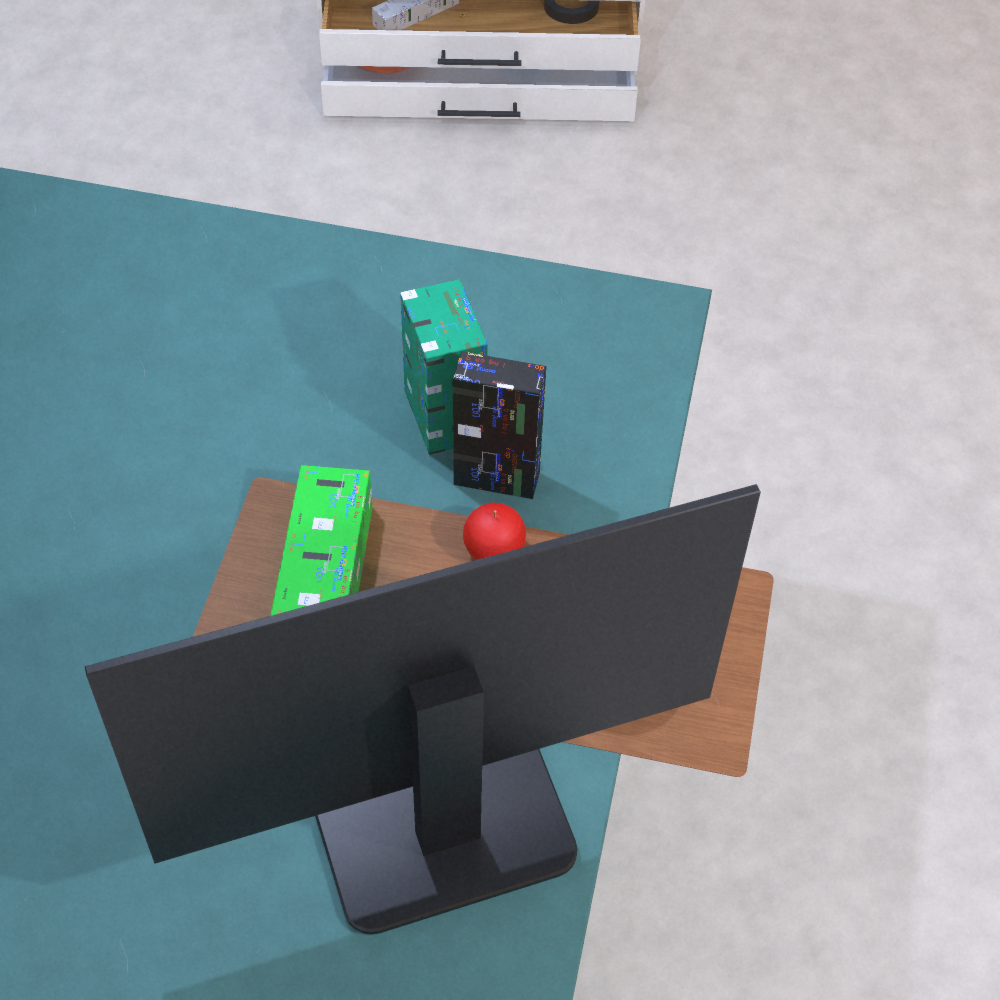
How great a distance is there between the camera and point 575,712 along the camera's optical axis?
56.43 inches

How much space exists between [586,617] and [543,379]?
1.260ft

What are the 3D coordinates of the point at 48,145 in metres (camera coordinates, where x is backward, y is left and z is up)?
(-3.142, 0.861, 0.676)

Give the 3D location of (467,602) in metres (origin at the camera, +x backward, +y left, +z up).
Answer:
(-1.231, 0.024, -0.077)

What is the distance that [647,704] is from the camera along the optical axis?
1468 mm

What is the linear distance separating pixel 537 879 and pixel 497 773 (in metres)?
0.111

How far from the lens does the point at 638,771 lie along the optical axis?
93.85 inches

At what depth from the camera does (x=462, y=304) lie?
170.2 cm

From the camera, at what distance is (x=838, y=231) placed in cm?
304.6

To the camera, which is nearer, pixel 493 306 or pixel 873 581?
pixel 493 306

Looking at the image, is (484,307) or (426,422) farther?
(484,307)

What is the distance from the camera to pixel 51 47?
10.869 ft

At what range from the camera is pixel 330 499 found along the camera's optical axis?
166.7 centimetres

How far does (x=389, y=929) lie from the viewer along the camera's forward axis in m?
1.464

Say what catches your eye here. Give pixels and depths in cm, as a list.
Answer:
- box (436, 355): 166.0 cm

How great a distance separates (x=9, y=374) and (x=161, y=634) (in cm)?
39.8

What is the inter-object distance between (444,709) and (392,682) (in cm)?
4.6

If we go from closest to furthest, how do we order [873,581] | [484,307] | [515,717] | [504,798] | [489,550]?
1. [515,717]
2. [504,798]
3. [489,550]
4. [484,307]
5. [873,581]
